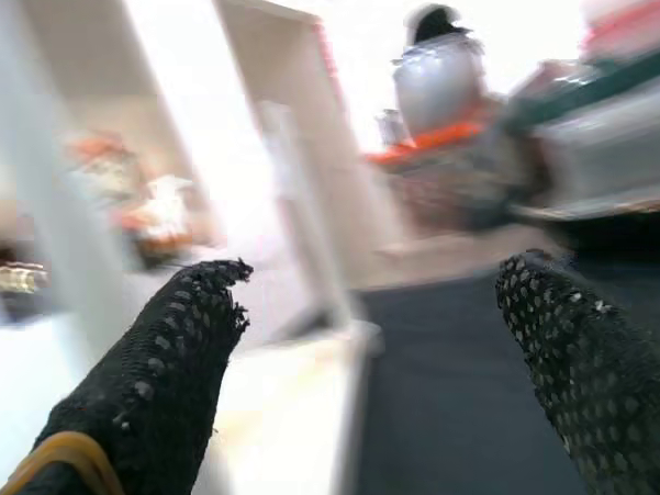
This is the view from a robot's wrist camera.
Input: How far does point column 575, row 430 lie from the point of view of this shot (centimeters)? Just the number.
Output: 7.1
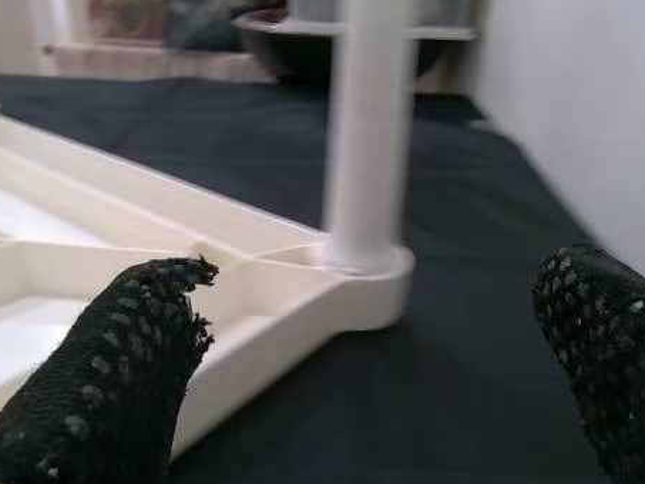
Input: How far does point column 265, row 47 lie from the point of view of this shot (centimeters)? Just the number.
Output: 86.3
